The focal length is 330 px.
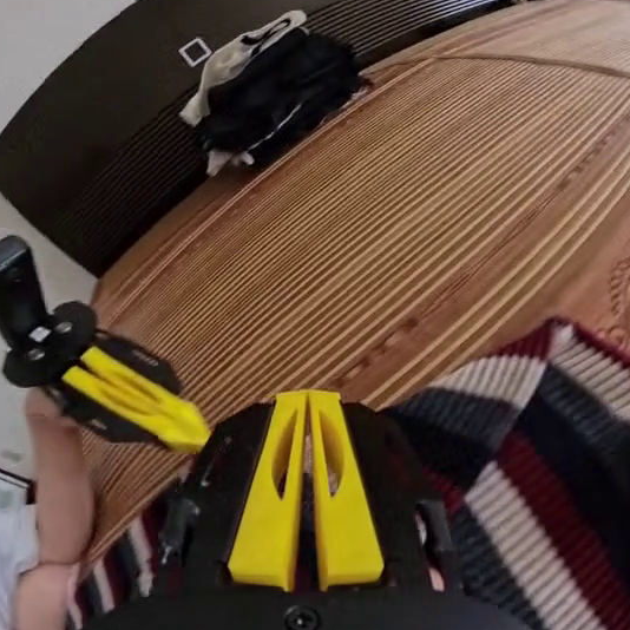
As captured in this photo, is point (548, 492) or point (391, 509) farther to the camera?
point (548, 492)

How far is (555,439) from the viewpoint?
0.136 m

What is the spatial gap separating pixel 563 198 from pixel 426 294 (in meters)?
0.149

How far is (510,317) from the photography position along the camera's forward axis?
0.197 metres

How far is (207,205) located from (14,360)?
54.7cm

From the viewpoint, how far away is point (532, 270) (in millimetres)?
206

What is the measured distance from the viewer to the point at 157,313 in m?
0.474

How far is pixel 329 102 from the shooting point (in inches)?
22.88

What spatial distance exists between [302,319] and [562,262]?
0.212 meters

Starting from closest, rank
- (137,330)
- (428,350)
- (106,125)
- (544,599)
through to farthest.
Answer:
(544,599)
(428,350)
(137,330)
(106,125)

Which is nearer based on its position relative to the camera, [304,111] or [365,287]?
[365,287]

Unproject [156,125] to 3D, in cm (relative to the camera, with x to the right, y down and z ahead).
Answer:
(-43.5, -54.1, 80.1)

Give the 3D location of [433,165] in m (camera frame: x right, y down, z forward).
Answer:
(0.128, -0.164, 0.335)

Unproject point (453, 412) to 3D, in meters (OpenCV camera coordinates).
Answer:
(0.080, 0.054, 0.176)

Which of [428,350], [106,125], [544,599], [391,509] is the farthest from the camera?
[106,125]

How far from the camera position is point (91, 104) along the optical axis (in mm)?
718

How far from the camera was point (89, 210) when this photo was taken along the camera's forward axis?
0.845 m

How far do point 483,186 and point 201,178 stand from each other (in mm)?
838

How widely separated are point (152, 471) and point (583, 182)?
47.8cm

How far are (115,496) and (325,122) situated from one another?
68.9cm

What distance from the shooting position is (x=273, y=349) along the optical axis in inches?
11.42

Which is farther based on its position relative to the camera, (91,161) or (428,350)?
(91,161)

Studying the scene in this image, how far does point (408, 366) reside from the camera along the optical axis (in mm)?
215
